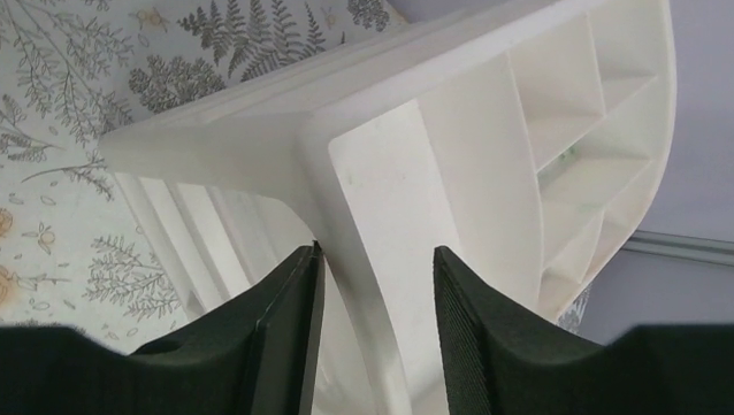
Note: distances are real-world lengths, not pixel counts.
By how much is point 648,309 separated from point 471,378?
2.557ft

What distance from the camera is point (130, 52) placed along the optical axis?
1.110ft

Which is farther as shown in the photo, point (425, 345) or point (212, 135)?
point (425, 345)

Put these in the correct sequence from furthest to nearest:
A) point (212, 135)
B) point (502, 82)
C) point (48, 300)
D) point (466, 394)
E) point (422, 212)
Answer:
point (48, 300), point (422, 212), point (502, 82), point (212, 135), point (466, 394)

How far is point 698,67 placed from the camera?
1.259ft

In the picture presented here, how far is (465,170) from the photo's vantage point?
233 mm

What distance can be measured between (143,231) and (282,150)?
0.25m

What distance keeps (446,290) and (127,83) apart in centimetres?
30.9

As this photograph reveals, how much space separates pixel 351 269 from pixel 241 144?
0.169 feet

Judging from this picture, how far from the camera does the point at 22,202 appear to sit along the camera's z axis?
0.31m

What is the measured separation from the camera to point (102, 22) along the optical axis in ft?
1.07

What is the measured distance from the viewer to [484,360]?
0.240 feet

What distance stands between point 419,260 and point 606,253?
5.01 inches

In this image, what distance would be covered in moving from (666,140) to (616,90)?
50 millimetres

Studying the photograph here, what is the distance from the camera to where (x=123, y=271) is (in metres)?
0.35

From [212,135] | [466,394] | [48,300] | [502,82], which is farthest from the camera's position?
[48,300]

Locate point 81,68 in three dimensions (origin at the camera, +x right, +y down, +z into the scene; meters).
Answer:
(-0.186, -0.091, 0.322)

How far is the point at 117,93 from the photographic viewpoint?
0.34 m

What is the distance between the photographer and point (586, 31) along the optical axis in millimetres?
221

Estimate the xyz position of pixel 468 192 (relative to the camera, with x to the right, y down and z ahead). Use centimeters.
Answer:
(4.9, -0.7, 23.7)

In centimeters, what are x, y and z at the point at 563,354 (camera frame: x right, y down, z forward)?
(2.8, 2.1, 6.9)

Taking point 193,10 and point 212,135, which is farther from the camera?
point 193,10

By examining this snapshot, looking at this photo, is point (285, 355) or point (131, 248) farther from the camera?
point (131, 248)
